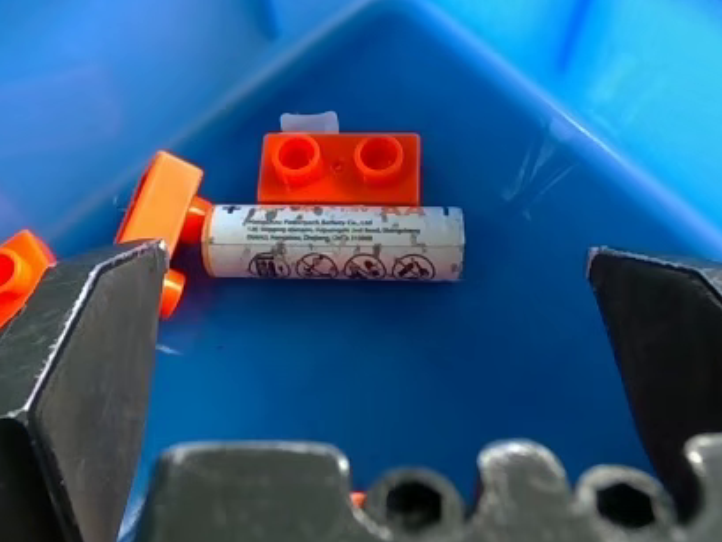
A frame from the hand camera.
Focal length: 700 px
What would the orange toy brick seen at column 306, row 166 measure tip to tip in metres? Roughly 0.032 meters at its longest.
